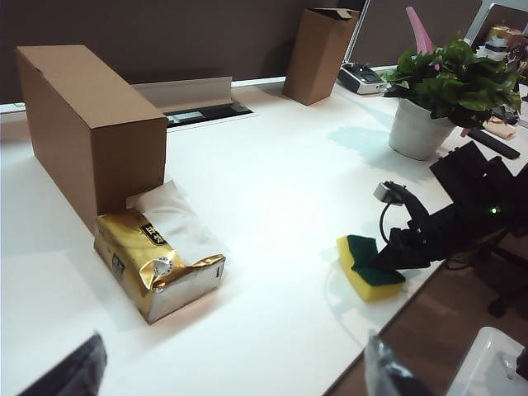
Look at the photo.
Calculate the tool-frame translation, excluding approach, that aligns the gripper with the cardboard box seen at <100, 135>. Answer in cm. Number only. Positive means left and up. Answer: [+17.7, -5.7]
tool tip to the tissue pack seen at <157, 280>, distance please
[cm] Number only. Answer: 33.2
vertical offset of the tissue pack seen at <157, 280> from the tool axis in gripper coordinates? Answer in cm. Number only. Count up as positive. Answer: -19.2
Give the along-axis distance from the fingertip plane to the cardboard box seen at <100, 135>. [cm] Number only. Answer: 32.0
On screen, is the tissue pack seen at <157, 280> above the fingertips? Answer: yes
